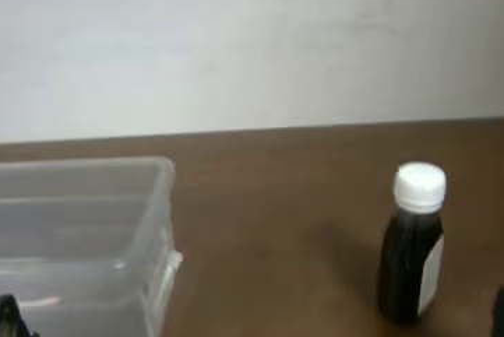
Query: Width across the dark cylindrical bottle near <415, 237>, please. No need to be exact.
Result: 0.04 meters.
